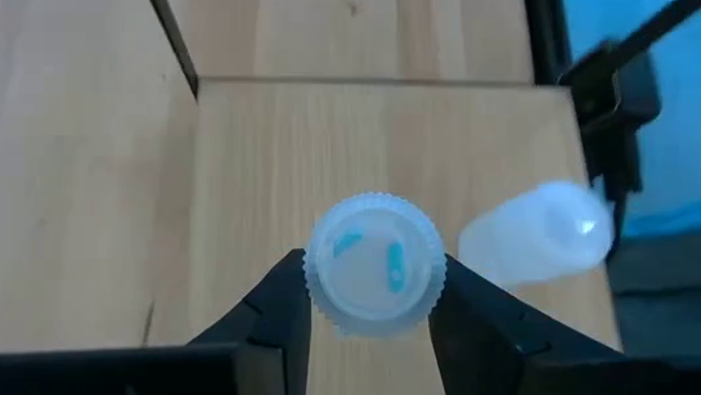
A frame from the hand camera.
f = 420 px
<question>How far back from the lens is the spot at pixel (461, 9)?</question>
<answer>The spot at pixel (461, 9) sits about 29.9 centimetres away.</answer>
<question>Estimate depth: the ribbed round white cap at (376, 275).</question>
<answer>9.4 centimetres.</answer>
<question>Camera-wise, the pale light-wood shelf panel at (305, 151) or the spot at pixel (488, 242), which is closer?</question>
<answer>The closer one is the spot at pixel (488, 242).</answer>
<question>Which object lies further away from the lens, the spot at pixel (7, 351) or the spot at pixel (422, 5)?</question>
<answer>The spot at pixel (422, 5) is the more distant one.</answer>
<question>How far into the scene is the spot at pixel (381, 152), counting from the camera?</question>
<answer>Maybe 20.7 centimetres.</answer>
<question>Depth estimate for the spot at pixel (472, 342), please.</question>
<answer>I'd estimate 7.8 centimetres.</answer>
<question>Give me the direct distance from the spot at pixel (75, 16) to the pale light-wood shelf panel at (305, 151).</question>
<answer>Roughly 18.7 centimetres in a straight line.</answer>
<question>what's the real distance the spot at pixel (488, 242) to the ribbed round white cap at (376, 275)</question>
<answer>They're about 9.3 centimetres apart.</answer>
